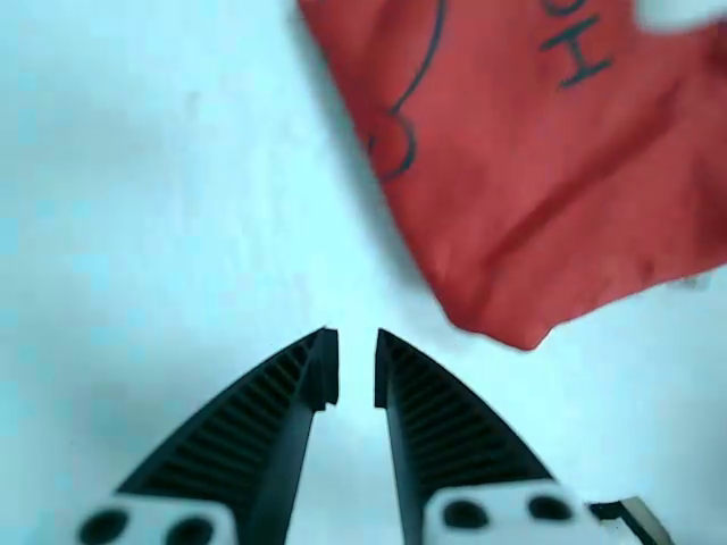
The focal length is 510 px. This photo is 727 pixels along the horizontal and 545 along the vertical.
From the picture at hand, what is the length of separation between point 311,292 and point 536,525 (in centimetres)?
15.2

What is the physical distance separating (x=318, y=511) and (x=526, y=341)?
0.467 ft

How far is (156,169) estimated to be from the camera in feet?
0.645

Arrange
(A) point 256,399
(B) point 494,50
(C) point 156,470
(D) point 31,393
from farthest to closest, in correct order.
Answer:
1. (D) point 31,393
2. (B) point 494,50
3. (A) point 256,399
4. (C) point 156,470

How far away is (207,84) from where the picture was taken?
18.5 cm

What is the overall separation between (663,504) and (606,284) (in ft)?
0.451

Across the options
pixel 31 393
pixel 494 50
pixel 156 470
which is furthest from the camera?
pixel 31 393

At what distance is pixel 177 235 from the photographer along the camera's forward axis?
20.6cm

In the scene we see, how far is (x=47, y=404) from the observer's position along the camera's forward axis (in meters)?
0.238

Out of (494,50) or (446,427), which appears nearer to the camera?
(446,427)

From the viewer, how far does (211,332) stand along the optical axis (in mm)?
222

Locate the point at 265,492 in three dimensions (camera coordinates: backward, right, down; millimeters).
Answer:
(-84, -16, 36)

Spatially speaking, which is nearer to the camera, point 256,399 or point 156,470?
point 156,470

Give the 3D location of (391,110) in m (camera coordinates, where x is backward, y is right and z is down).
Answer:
(-0.179, 0.010, -0.056)

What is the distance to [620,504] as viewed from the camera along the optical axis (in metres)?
0.252

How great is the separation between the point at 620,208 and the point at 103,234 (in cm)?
20.2

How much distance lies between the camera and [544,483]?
8.1 cm

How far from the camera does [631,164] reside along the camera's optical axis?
0.630 ft

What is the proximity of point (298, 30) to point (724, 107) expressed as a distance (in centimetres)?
15.5

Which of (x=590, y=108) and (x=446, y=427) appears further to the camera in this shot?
(x=590, y=108)

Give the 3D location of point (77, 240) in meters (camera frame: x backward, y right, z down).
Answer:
(-0.208, -0.115, -0.012)

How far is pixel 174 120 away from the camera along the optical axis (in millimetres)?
190

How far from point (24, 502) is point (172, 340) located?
13.1 cm
